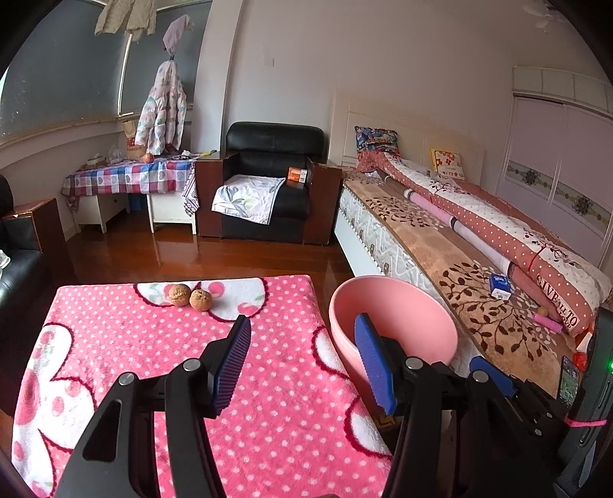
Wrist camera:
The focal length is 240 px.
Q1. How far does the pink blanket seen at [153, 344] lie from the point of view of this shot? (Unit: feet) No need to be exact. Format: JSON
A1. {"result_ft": 1}

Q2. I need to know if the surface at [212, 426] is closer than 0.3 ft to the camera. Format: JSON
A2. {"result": false}

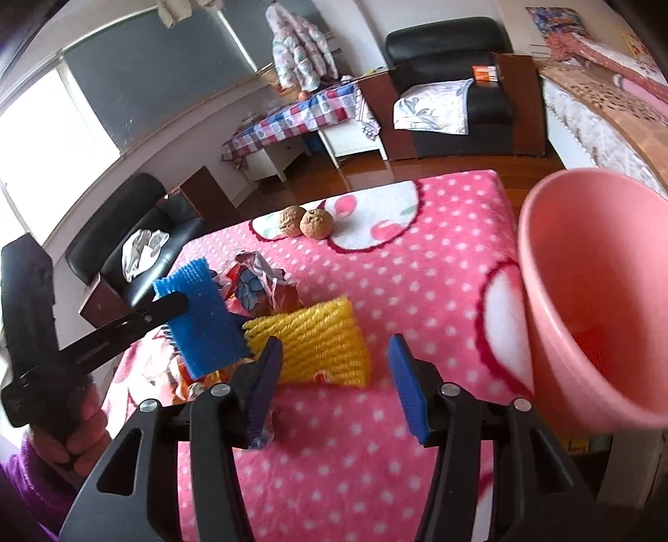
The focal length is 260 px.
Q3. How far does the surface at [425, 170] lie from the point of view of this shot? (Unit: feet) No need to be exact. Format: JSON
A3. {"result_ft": 4}

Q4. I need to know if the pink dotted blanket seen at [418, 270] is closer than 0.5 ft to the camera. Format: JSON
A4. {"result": false}

